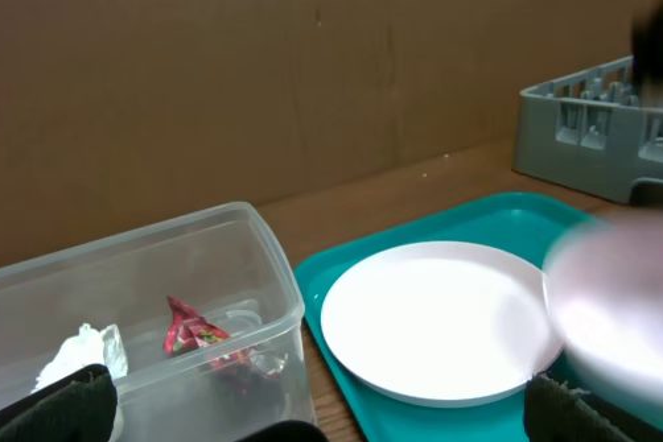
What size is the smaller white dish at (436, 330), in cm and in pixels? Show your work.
True size ≈ 17.0 cm
Edge pixels: (333, 352), (543, 299)
Size in pixels = √((543 - 333)² + (352 - 299)²) = 217 px
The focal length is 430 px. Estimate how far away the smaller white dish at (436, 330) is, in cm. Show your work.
Depth = focal length · true size / size in pixels = 430 · 17.0 / 217 = 33.7 cm
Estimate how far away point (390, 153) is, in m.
0.655
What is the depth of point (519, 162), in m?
0.594
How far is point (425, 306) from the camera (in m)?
0.361
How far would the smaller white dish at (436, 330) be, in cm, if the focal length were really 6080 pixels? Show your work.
Depth = focal length · true size / size in pixels = 6080 · 17.0 / 217 = 476.3 cm
